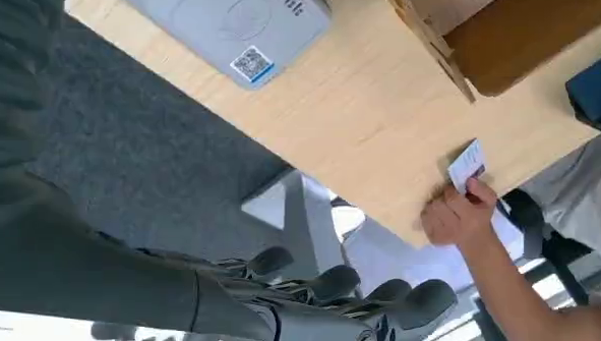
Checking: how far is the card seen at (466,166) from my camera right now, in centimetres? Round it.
About 54 cm from the camera.
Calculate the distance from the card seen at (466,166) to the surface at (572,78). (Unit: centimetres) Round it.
Looks like 16 cm.
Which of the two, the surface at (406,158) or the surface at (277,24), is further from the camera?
I'd go with the surface at (406,158).
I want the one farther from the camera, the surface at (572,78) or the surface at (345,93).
The surface at (572,78) is further away.
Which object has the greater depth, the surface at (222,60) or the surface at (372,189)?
the surface at (372,189)
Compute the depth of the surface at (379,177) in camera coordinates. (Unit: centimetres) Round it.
52 cm, roughly.
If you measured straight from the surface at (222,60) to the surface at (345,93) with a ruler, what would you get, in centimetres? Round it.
I get 13 cm.
